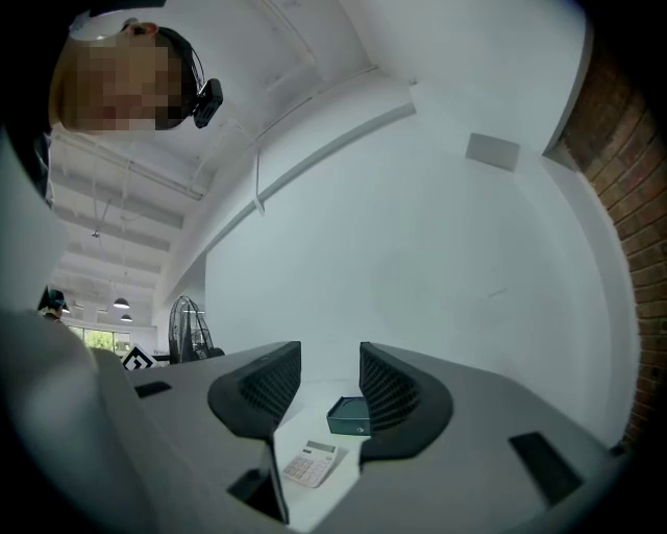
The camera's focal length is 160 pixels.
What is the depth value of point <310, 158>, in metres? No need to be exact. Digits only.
0.99
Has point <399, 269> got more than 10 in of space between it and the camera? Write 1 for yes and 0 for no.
1
